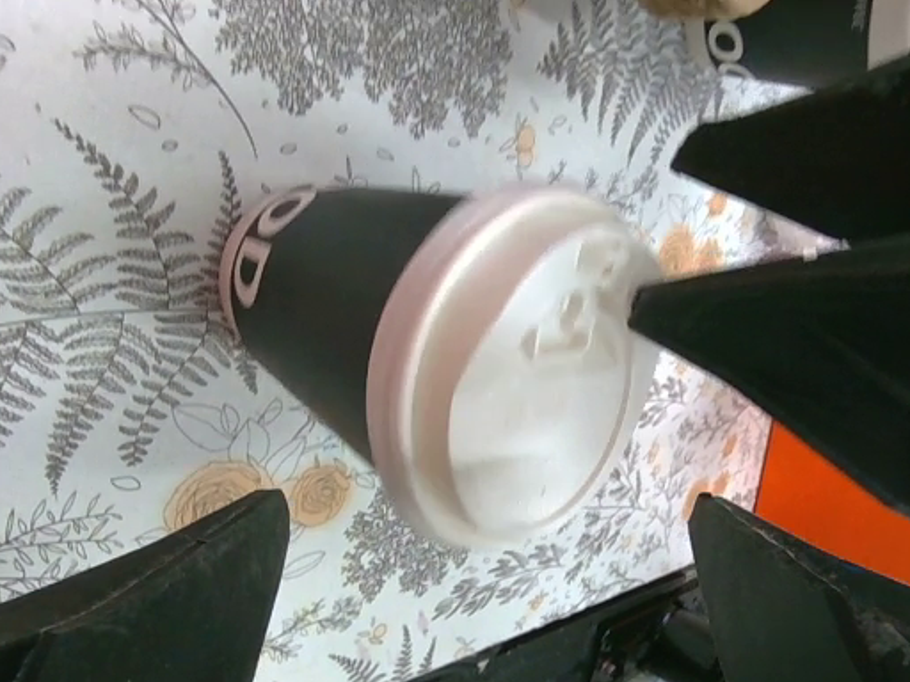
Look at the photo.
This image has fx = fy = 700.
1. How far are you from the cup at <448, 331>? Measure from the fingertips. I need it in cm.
4 cm
